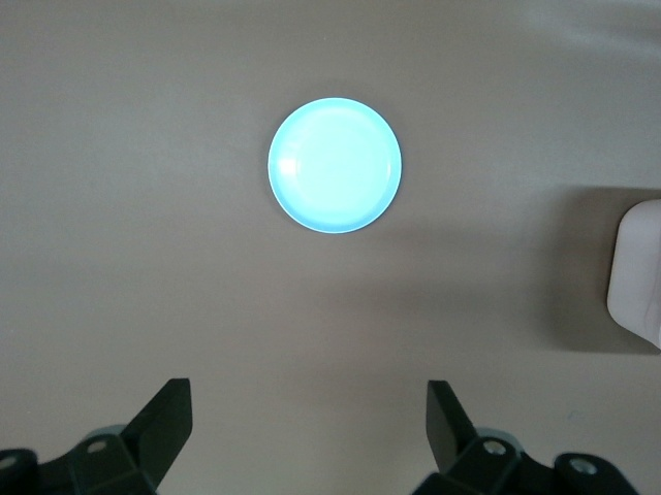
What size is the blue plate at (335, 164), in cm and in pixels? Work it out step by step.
Actual size ≈ 18.6 cm
Edges: (335, 98), (335, 233)
Size in pixels = 233 − 98 = 135 px
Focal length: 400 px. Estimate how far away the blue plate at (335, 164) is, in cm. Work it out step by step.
Distance from the camera = focal length × actual size ÷ size in pixels = 400 × 18.6 ÷ 135 = 55.1 cm
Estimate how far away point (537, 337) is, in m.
0.62
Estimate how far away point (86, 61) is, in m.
0.54
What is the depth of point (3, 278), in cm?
58.6
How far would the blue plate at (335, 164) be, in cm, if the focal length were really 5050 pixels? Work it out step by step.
Distance from the camera = focal length × actual size ÷ size in pixels = 5050 × 18.6 ÷ 135 = 695.8 cm
